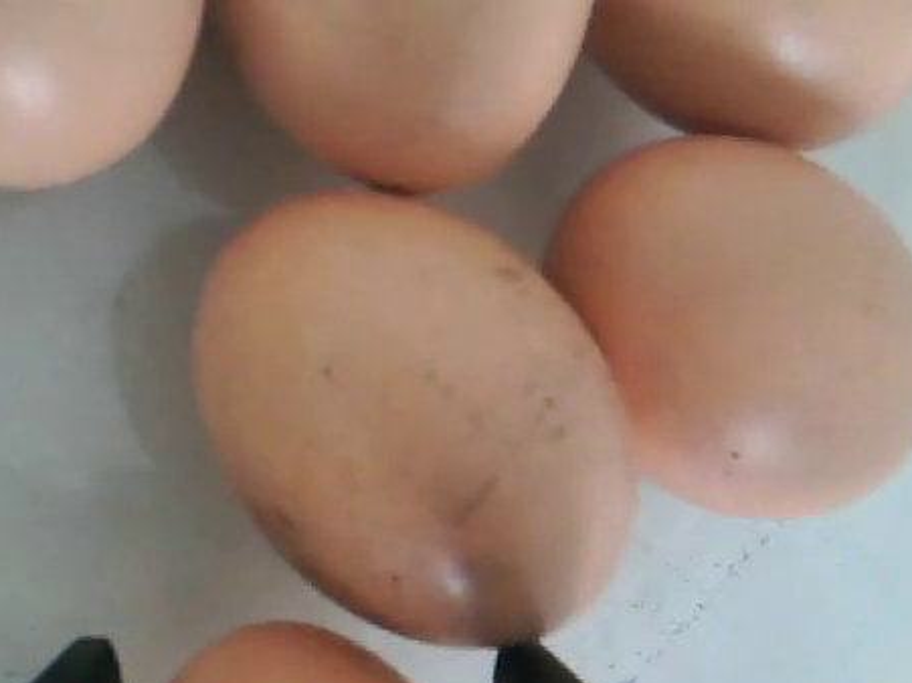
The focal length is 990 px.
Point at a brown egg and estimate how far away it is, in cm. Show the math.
Location: (751, 298)
Endpoints: (670, 142), (845, 502)
Size in the image = √((845 - 670)² + (502 - 142)²) = 400 px
Real size ≈ 4.8 cm
Distance from the camera = focal length × real size / size in the image = 990 × 4.8 / 400 = 11.9 cm
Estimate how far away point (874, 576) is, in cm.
18.7
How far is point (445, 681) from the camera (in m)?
0.154
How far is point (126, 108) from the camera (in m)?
0.092
